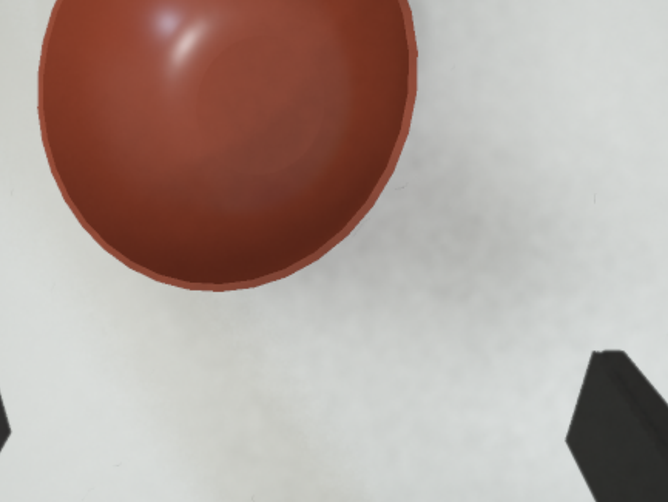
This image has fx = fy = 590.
sensor-to-bowl @ (227,79) distance:
0.272 m
dist the point at (420,204) to the bowl @ (227,79):
0.107 m
sensor-to-point at (420,204) distance:
0.257 m
nearest pick (the point at (80,454), the point at (605,277)):
the point at (605,277)
distance camera to the point at (121,159):
0.265 m
the point at (255,453) z-depth:
0.285 m
